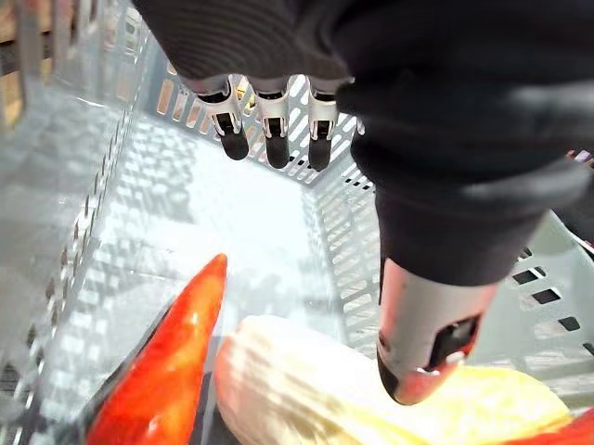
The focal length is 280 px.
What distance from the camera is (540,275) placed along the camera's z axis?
0.20 m

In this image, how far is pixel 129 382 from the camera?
0.09 meters

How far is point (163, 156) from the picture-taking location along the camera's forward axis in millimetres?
298

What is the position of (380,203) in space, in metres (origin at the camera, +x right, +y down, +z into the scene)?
(0.018, -0.006, 0.066)

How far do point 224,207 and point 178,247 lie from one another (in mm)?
73

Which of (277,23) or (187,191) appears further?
(187,191)

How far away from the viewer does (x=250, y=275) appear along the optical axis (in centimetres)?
27.6

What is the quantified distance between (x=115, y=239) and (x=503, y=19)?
0.26 m

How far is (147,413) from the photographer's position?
0.08m

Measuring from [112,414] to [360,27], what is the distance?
0.12 meters

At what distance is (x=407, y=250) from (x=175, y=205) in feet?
0.85

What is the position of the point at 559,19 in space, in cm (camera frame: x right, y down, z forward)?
(3.4, -2.8, 3.6)

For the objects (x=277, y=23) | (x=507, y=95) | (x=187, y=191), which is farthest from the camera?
(x=187, y=191)

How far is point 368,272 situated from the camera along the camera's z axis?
297mm

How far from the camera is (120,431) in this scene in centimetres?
7.8

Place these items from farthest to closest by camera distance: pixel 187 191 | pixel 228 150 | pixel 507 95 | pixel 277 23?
pixel 187 191, pixel 228 150, pixel 277 23, pixel 507 95

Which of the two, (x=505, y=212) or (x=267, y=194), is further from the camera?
(x=267, y=194)

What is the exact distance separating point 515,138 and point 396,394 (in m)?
0.09

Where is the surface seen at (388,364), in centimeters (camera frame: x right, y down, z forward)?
(2.7, 4.3, 9.1)

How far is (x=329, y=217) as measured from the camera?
0.37 meters

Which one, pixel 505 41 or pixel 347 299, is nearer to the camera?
pixel 505 41

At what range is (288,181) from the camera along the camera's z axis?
393 millimetres

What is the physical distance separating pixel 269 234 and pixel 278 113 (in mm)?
175
